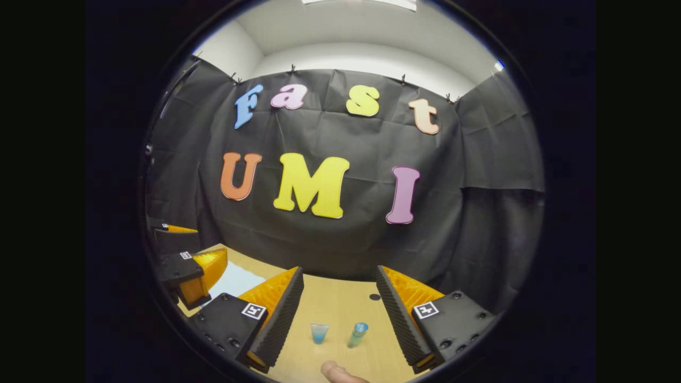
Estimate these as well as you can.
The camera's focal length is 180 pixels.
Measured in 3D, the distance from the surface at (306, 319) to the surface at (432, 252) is 76.9 centimeters.
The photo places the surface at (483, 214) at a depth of 72.4 centimeters.
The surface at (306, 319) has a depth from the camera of 43.3 centimeters.
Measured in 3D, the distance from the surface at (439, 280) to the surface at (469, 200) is 61.7 centimeters.
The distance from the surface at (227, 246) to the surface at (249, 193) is 45.2 centimeters.
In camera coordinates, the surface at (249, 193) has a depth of 86.5 centimeters.
